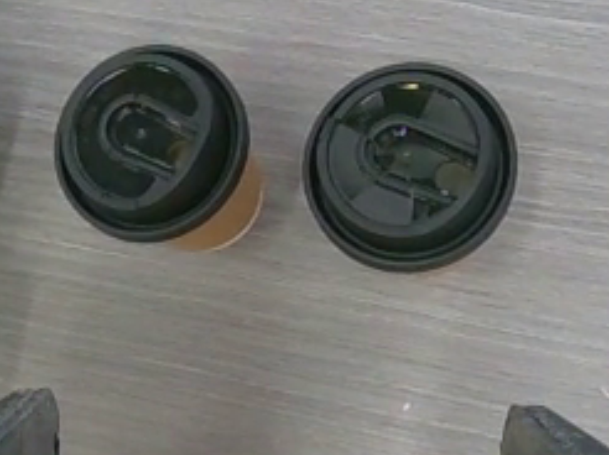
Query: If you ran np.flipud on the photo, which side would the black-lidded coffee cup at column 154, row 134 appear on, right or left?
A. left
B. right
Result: A
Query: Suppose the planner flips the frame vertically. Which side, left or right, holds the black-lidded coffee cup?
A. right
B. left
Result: B
